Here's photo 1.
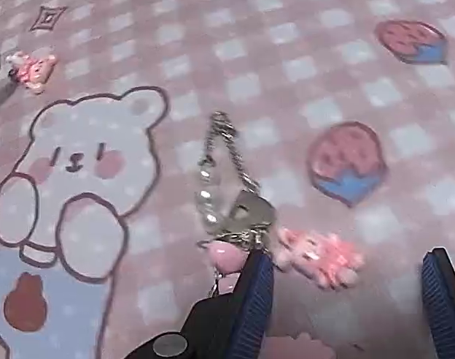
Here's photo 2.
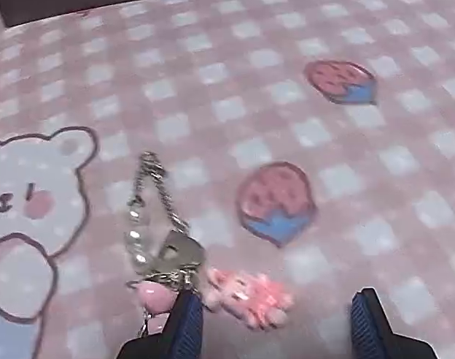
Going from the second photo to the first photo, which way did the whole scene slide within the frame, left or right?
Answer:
Right.
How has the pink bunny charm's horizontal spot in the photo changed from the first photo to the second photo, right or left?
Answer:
Left.
